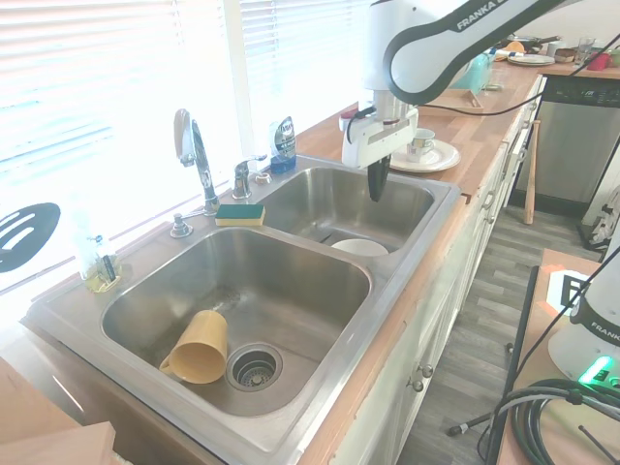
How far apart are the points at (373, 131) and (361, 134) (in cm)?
3.3
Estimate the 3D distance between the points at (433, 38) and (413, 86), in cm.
6.1
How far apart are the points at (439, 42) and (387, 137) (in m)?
0.224
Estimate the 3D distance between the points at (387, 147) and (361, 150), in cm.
8.2
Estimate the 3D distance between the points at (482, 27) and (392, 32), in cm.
16.1
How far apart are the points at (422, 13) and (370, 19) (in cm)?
7.8
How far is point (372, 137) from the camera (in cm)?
66.8
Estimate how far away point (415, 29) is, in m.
0.502
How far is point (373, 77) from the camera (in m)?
0.632
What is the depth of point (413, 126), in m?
0.755
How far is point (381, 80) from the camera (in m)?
0.628
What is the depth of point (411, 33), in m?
0.503
